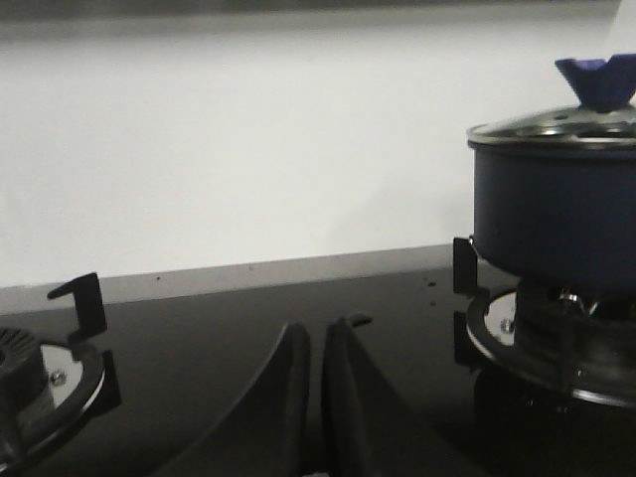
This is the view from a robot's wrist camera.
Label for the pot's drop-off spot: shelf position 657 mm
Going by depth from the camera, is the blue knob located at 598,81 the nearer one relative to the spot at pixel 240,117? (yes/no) Yes.
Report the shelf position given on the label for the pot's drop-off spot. The shelf position is 657 mm.
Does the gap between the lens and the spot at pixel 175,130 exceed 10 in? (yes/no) Yes.
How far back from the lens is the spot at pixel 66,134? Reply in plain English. It's roughly 21 in from the lens.
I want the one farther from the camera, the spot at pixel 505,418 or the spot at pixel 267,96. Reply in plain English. The spot at pixel 267,96 is farther.
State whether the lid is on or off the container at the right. on
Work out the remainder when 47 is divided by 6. 5
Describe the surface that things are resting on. It is a dark, glossy stovetop with burners, in front of a white wall.
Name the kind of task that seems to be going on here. handling cookware
